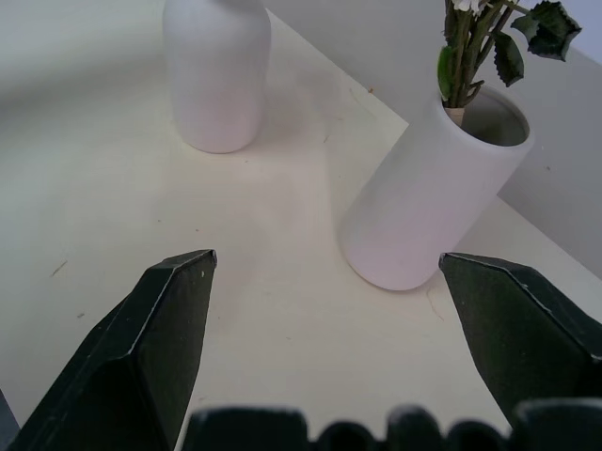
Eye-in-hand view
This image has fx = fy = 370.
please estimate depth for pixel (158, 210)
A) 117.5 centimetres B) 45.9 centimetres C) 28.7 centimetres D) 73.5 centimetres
C
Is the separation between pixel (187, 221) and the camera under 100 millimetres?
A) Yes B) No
B
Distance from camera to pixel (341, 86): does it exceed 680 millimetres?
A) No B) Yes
A
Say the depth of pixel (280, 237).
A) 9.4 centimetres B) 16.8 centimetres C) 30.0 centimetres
C
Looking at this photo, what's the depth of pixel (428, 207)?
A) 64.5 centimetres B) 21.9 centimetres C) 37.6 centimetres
B
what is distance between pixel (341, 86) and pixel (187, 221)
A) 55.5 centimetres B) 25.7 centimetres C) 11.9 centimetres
B
